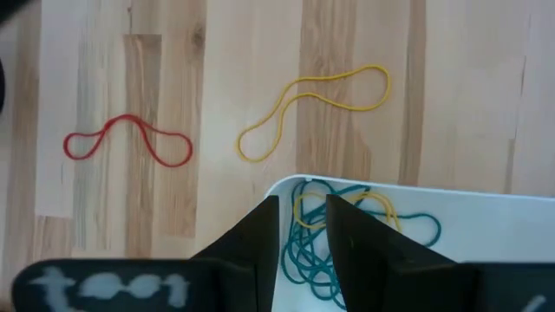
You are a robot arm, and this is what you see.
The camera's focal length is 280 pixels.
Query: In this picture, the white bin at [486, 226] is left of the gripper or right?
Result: right
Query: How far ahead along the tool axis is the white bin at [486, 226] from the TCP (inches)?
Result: 3.9in
